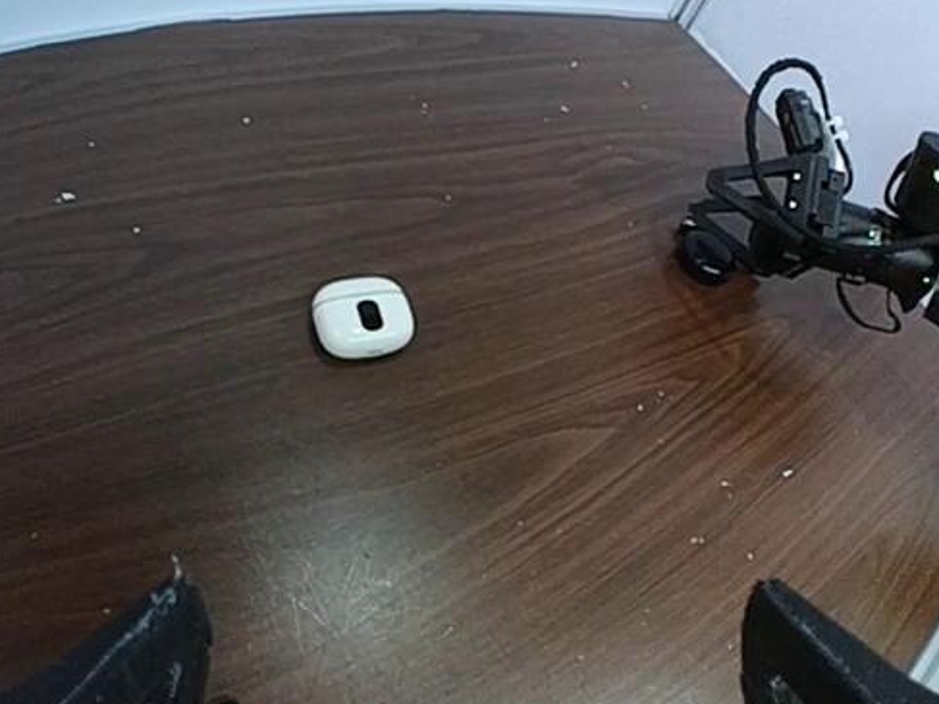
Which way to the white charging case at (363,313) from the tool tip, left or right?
The answer is left.
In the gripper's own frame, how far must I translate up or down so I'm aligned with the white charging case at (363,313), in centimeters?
It's 6.6 centimeters down in the gripper's frame.
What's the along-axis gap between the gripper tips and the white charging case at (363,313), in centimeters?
24.3 centimeters ahead.
